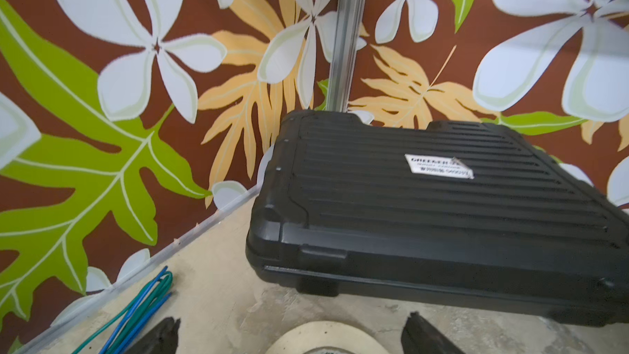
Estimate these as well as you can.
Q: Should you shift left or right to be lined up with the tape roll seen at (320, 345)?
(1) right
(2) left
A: (1)
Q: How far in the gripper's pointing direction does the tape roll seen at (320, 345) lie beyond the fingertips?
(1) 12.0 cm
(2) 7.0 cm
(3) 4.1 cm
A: (3)
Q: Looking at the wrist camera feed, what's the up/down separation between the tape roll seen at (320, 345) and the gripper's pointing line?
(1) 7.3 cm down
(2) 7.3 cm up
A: (1)
